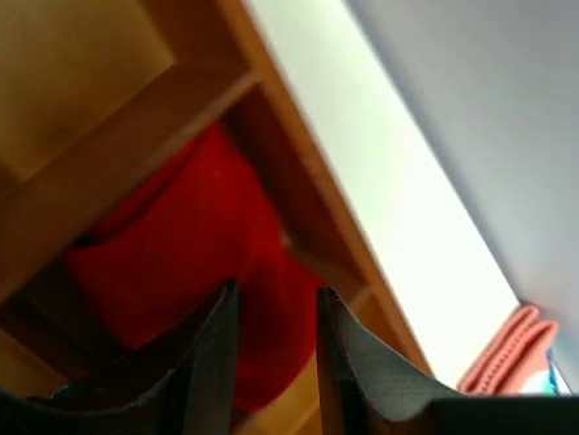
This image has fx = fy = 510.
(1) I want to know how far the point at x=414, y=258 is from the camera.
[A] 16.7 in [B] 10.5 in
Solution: B
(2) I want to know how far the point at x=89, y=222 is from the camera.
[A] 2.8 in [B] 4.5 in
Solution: B
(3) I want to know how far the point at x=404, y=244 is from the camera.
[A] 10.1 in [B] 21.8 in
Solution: A
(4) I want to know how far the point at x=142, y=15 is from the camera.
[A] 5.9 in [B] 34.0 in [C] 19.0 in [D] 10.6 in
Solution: A
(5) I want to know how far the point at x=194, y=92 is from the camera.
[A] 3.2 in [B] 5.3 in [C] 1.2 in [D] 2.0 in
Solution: B
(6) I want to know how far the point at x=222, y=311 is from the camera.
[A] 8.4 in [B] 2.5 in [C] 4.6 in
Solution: C
